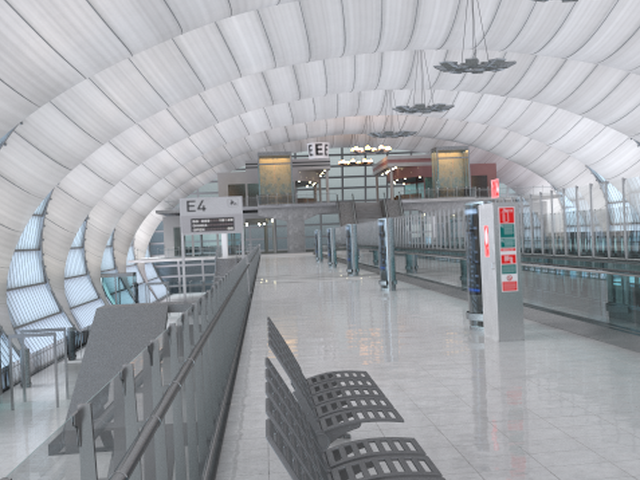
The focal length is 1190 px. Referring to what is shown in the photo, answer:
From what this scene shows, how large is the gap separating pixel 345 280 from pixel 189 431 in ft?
105

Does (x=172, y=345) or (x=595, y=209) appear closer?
(x=172, y=345)

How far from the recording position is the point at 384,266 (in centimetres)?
3078

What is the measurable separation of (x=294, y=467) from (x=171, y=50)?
57770 millimetres

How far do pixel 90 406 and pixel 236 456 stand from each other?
5.25 metres

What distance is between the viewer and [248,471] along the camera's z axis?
7.68 m

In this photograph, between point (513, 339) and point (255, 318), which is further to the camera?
point (255, 318)

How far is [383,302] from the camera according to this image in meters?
25.7

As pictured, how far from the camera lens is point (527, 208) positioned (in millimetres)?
25811

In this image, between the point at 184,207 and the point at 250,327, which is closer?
the point at 250,327

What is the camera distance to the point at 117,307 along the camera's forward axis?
2928cm

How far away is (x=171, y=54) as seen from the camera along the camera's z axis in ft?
198

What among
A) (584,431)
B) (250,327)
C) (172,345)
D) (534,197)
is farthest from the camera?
(534,197)

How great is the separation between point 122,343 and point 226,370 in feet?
49.5

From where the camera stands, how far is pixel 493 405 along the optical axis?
32.3ft

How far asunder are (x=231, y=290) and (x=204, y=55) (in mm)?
48614

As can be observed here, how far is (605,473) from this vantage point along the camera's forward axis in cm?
687

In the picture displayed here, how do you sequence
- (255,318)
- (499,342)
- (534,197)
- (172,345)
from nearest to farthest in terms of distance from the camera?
(172,345), (499,342), (255,318), (534,197)

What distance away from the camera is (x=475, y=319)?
17111 mm

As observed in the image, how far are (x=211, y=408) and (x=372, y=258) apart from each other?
128 feet

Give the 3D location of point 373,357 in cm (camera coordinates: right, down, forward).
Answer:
(65, 140, 1428)

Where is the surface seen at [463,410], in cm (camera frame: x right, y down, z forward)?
(117, 139, 964)

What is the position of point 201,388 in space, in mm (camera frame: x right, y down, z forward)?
(-761, 968, 7936)
